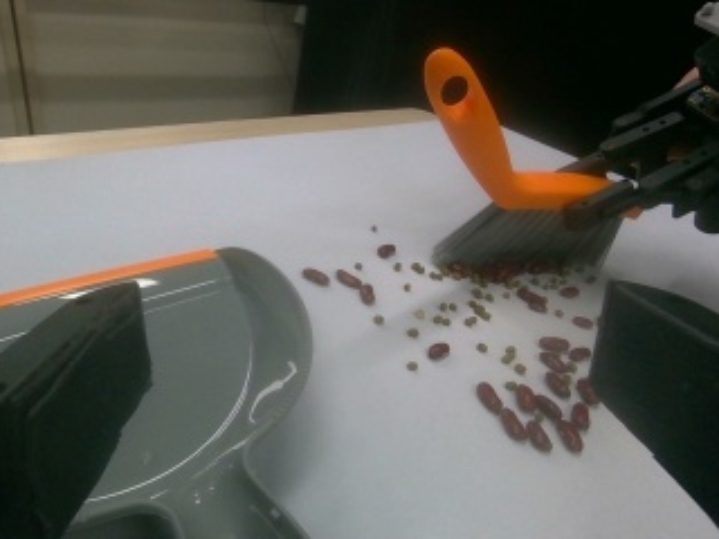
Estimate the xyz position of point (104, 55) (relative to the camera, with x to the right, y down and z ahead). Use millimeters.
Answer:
(-709, -597, 1296)

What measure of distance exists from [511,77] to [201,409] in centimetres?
111.6

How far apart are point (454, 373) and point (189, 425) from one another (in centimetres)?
13.0

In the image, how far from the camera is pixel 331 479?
0.184 meters

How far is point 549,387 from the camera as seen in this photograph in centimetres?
25.5

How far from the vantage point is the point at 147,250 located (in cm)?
27.6

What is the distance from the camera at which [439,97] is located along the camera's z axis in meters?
0.235

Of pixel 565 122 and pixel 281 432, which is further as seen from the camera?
pixel 565 122

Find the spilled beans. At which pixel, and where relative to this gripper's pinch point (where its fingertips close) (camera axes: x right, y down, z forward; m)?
[531, 394], offset (0.083, 0.054, 0.133)

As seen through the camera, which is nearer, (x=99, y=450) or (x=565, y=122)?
(x=99, y=450)

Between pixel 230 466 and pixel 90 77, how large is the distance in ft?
4.785

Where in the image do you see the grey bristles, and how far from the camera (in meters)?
(524, 239), 0.342 meters

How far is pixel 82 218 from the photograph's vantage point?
28.7cm

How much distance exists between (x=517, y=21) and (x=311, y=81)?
0.706m

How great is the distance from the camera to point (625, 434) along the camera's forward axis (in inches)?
9.43

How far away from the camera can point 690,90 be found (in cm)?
31.6

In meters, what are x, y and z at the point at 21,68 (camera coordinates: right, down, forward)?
(-0.854, -0.509, 1.160)

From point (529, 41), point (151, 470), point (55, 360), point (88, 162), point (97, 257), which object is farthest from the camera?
point (529, 41)

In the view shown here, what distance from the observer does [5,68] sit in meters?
1.131
